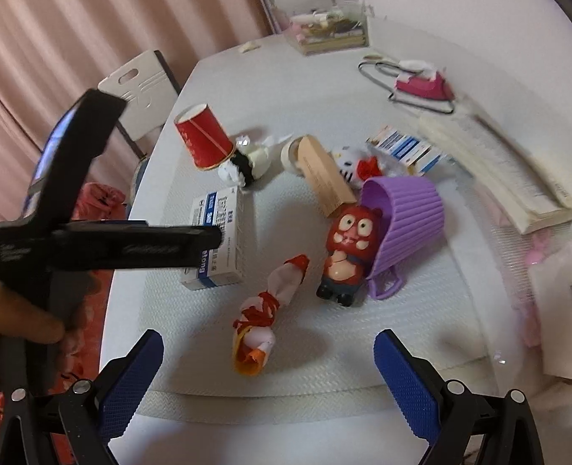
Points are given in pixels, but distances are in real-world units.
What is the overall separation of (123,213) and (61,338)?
55.87 inches

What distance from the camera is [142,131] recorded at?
3.521ft

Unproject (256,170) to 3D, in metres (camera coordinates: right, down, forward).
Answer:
(-0.032, -0.071, 0.286)

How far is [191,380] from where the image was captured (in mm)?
181

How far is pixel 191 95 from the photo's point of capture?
622 mm

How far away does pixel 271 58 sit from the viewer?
64.5 cm

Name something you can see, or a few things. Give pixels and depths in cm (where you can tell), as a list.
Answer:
- purple basket (405,228): 16.0 cm
- pink iron (422,85): 33.6 cm
- wooden block (321,173): 23.8 cm
- tissue pack (568,295)
- plush kitty (354,167): 24.1 cm
- small blue box (405,148): 23.4 cm

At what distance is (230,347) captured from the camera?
0.19 metres

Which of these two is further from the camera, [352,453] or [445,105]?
[445,105]

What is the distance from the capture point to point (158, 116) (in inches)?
41.36

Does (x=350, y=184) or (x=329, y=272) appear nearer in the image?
(x=329, y=272)

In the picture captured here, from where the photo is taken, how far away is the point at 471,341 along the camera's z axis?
0.15 meters

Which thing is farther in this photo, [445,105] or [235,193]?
[445,105]

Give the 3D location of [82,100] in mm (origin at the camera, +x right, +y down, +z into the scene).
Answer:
(-108, -78, 95)

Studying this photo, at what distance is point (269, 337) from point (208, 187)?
9.14 inches

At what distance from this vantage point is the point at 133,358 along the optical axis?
3.00 inches

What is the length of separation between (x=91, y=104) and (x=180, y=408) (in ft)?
0.77

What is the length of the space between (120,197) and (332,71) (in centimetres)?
134.1
